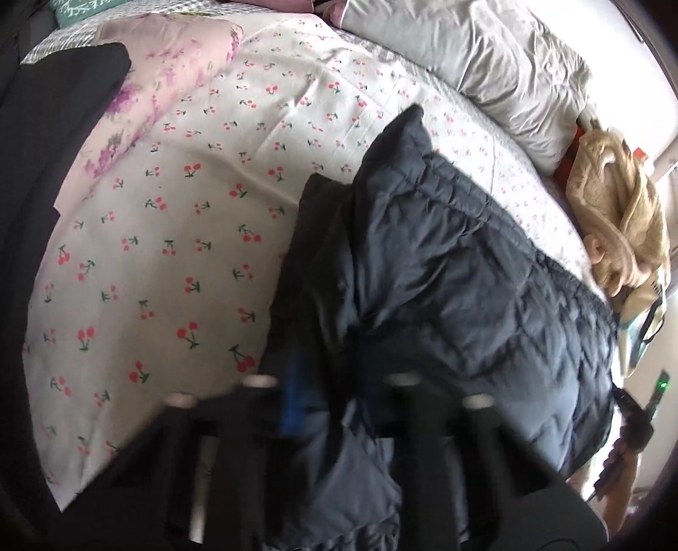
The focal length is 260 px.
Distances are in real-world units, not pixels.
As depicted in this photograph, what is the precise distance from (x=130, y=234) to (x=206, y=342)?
9.3cm

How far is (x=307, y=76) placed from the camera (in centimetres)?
24.7

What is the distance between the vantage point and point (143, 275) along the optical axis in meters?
0.135

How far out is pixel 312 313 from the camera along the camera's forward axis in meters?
0.130

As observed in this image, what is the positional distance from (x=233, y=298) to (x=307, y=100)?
0.737ft

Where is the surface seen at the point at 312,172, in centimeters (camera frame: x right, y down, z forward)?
(-1.5, -8.6, 21.6)

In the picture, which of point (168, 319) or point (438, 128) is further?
point (438, 128)

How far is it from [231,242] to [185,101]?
167 millimetres

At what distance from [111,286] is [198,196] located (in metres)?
0.090

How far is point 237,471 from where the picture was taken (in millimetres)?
45

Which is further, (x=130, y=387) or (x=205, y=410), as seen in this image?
(x=130, y=387)

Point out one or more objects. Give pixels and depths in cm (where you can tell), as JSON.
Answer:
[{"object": "dark garment", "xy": [46, 126]}, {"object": "cherry-print bedsheet", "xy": [169, 237], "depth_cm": 15.0}, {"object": "grey pillow", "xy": [479, 59]}, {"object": "dark navy quilted puffer jacket", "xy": [458, 271]}]

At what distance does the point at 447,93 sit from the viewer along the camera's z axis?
0.441 meters

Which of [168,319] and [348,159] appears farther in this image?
[348,159]

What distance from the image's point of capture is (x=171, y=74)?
147mm

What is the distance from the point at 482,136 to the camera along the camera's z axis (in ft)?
1.113

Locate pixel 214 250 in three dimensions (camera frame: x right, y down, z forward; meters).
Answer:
(-0.076, -0.014, 0.160)

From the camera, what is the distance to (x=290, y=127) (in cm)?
22.3
